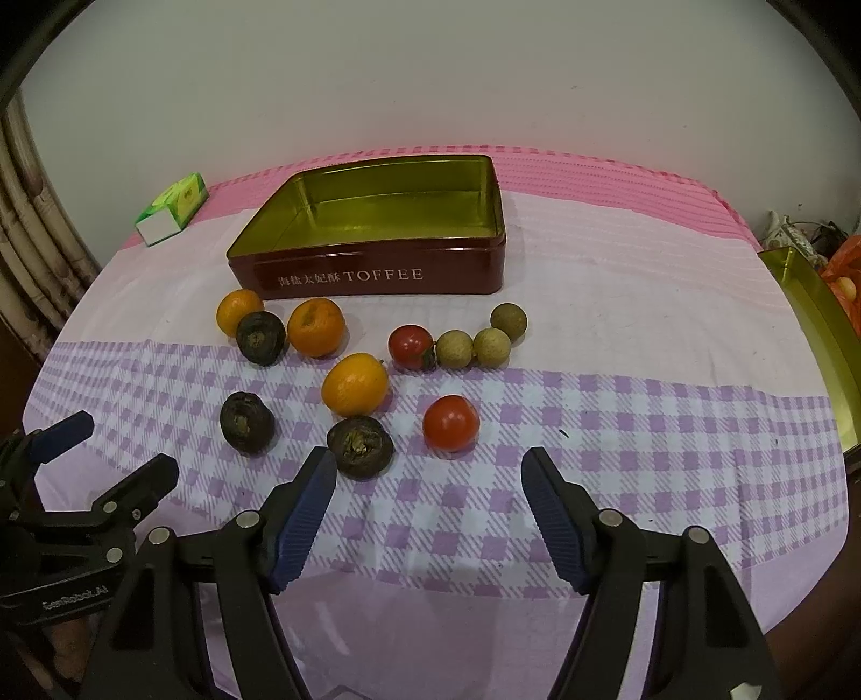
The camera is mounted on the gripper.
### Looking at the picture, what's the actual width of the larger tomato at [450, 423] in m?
0.030 m

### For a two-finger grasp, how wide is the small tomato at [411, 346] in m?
0.028 m

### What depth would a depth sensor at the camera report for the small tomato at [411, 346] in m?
0.200 m

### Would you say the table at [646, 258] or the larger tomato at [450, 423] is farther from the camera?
the table

